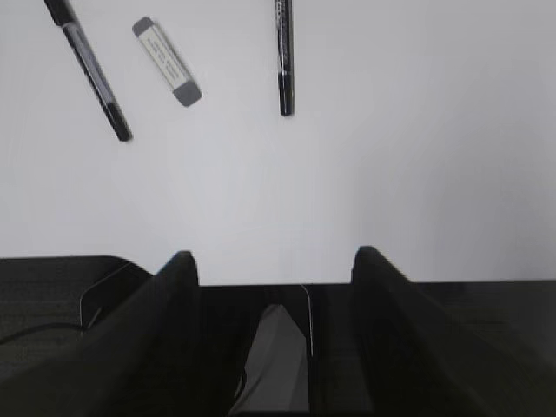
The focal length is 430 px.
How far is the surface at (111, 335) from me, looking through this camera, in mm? It's roughly 77 millimetres from the lens.
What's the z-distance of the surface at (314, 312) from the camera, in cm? Maybe 82.9 centimetres.
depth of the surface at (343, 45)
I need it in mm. Its depth is about 287 millimetres.
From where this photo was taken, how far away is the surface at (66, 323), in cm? About 109.4 centimetres.
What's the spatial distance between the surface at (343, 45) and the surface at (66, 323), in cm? My estimate is 108.6 centimetres.
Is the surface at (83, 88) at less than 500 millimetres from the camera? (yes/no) yes
